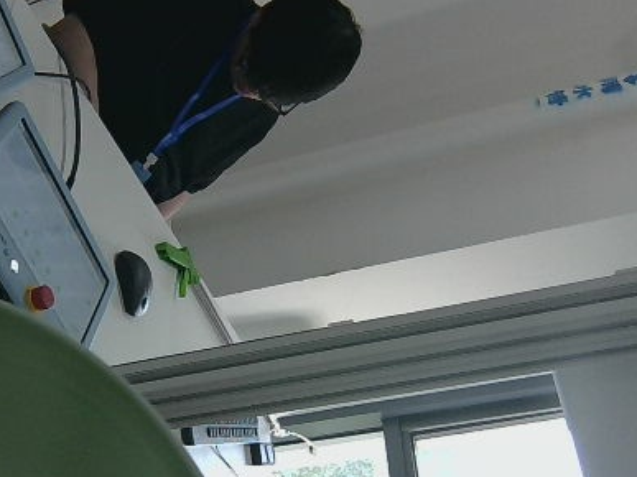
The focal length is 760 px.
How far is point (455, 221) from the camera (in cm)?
240.4
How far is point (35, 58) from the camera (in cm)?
107.1
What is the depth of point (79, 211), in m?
1.05
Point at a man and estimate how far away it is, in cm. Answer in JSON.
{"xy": [191, 69], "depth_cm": 146.9}
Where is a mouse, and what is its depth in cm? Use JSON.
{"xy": [132, 270], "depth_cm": 120.9}
